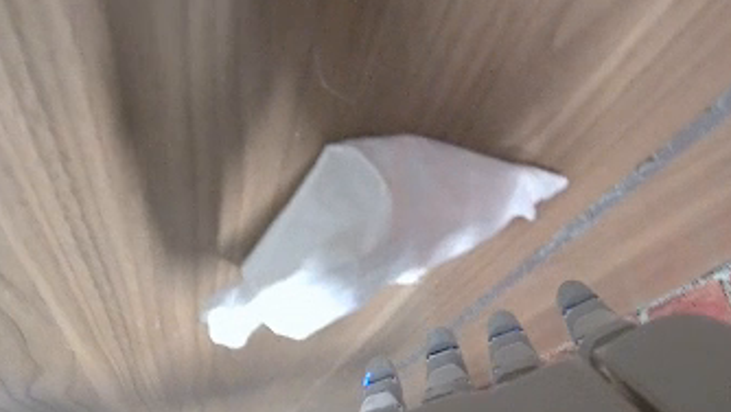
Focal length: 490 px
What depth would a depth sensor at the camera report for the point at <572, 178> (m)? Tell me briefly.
0.216m, roughly.
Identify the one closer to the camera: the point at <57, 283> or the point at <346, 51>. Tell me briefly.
That would be the point at <346, 51>.
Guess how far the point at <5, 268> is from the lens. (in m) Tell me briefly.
The camera is 0.168m from the point at <5, 268>.
